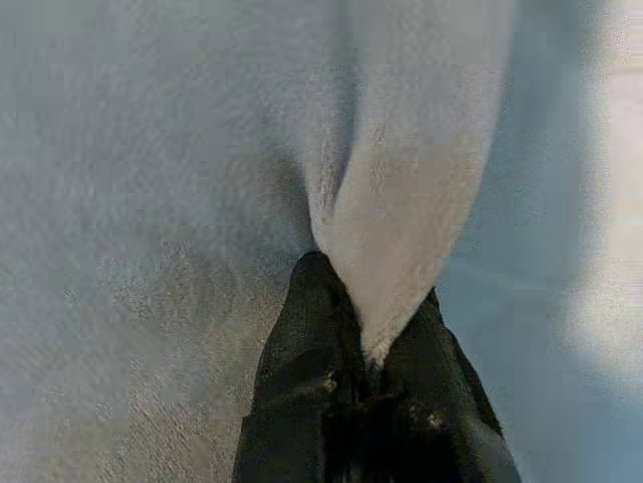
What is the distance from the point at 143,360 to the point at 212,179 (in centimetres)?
4.1

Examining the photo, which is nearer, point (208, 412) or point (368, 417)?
point (368, 417)

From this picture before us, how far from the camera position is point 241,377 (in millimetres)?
90

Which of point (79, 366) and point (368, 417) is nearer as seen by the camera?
point (368, 417)

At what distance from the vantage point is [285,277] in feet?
0.302

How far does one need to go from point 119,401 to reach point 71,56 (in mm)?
67

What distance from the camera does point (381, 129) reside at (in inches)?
2.83

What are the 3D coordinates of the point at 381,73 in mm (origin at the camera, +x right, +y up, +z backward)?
(11, 28, -71)

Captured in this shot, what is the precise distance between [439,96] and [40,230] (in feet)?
0.253

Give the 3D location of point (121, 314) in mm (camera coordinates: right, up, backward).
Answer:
(-41, -15, -86)

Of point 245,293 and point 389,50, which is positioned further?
point 245,293

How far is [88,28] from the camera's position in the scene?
72mm

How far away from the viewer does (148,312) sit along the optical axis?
87 mm

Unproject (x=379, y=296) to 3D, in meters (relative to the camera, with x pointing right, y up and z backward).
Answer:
(0.010, -0.009, -0.067)

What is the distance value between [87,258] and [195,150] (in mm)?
30

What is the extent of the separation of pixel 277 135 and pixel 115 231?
0.121 ft

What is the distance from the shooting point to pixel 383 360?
63 mm

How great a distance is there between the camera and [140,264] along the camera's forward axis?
85 millimetres

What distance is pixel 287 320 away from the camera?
0.070 metres

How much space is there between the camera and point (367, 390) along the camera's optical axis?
0.062 meters

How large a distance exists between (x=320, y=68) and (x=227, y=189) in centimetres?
2.9
